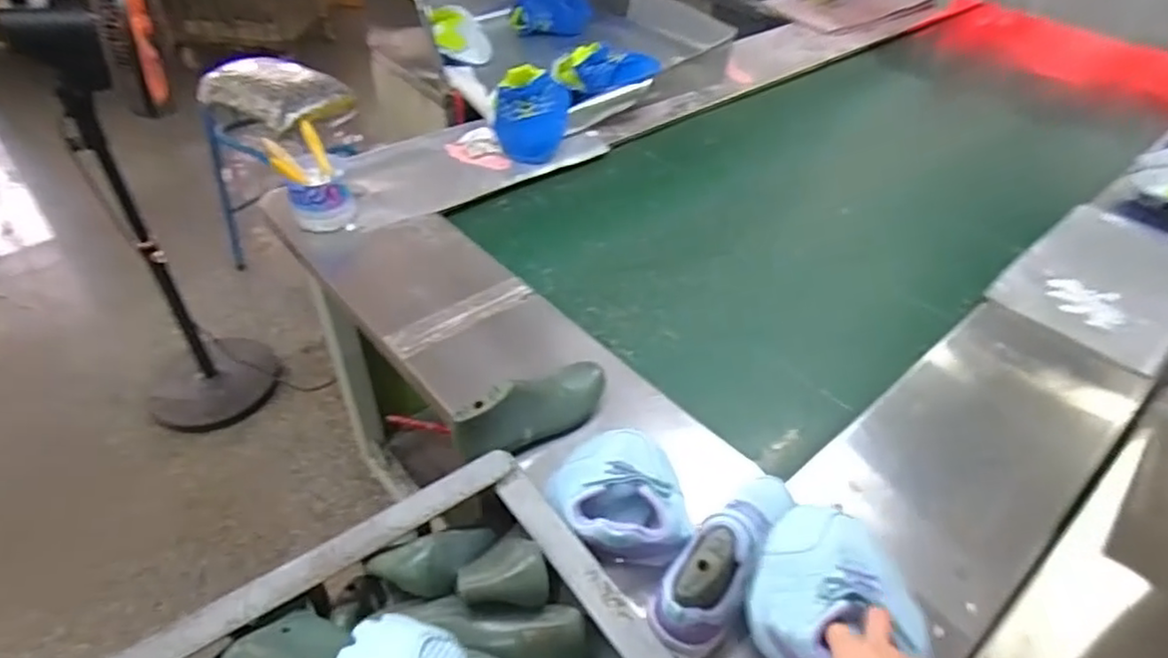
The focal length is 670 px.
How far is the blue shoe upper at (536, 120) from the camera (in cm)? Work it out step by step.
Edges: (529, 63), (529, 165)
Physical span ≈ 21.3 cm
Span in pixels = 165 − 63 = 102 px
Depth = focal length × physical span / span in pixels = 670 × 21.3 / 102 = 139.9 cm
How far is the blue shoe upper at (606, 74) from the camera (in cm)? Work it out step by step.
Edges: (560, 82), (649, 55)
Physical span ≈ 21.0 cm
Span in pixels = √((649 − 560)² + (82 − 55)²) = 93 px
Depth = focal length × physical span / span in pixels = 670 × 21.0 / 93 = 151.3 cm
